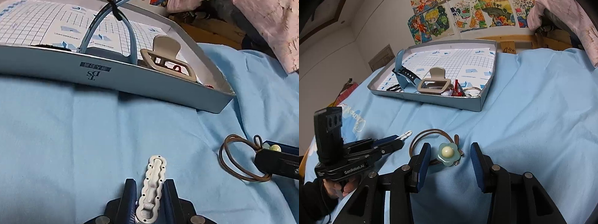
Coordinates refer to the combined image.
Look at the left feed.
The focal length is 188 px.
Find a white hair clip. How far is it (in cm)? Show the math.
Pixel: (151, 194)
Edges: (141, 189), (161, 194)
Apparent size = √((161 - 141)² + (194 - 189)²) = 21 px
True size ≈ 1.1 cm
Depth = focal length × true size / apparent size = 188 × 1.1 / 21 = 9.8 cm
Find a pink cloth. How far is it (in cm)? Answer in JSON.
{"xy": [268, 14], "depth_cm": 35.2}
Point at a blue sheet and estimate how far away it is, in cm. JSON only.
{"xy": [30, 145], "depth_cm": 9.3}
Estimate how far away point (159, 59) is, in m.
0.169
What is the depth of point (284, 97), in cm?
23.9
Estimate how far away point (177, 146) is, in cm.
13.3
